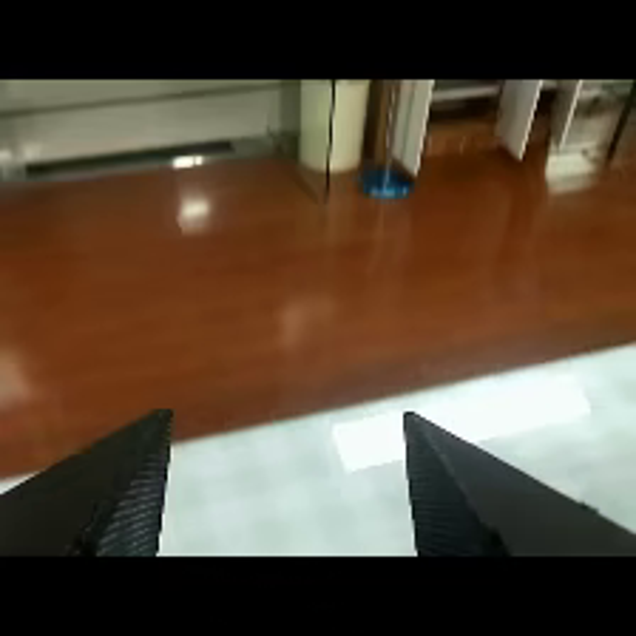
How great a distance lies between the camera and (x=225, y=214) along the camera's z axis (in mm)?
1291

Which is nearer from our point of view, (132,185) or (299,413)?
(299,413)

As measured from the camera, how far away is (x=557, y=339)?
1.035 meters

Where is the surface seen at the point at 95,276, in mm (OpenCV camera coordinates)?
(-332, -86, 1126)

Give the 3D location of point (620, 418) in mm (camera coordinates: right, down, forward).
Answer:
(432, 120, 910)

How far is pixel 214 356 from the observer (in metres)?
0.986

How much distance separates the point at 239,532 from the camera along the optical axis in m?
0.762

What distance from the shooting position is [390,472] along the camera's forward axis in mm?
830

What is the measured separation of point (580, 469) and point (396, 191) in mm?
703

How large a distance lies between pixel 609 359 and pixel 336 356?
401 millimetres

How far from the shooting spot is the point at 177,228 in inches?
49.09

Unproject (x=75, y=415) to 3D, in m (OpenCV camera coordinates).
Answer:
(-0.289, 0.114, 0.892)

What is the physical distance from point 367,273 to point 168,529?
0.568 m

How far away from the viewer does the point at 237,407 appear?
91.2 cm

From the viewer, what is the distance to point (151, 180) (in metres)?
1.385

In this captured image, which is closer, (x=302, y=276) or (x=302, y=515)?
(x=302, y=515)

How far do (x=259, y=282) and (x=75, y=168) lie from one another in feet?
1.741

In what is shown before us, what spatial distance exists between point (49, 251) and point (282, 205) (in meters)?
0.437

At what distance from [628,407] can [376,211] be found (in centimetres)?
59.0

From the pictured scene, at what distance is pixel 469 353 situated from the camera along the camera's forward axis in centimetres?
100.5

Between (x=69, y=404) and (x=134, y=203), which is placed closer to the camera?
(x=69, y=404)
